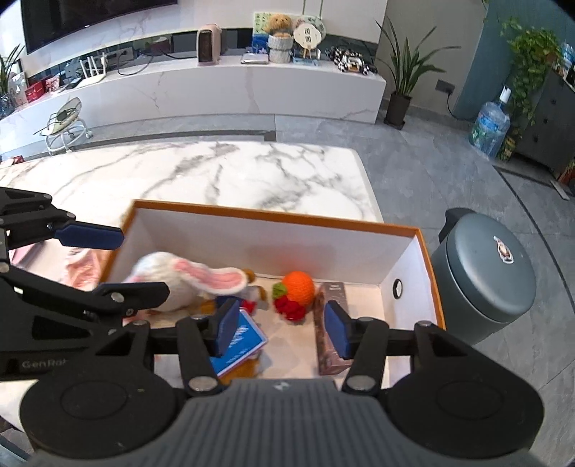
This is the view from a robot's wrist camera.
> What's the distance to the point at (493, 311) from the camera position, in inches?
Roughly 13.9 in.
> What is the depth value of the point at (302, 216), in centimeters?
Roughly 24.3 cm.
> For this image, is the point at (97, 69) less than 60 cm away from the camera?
No.
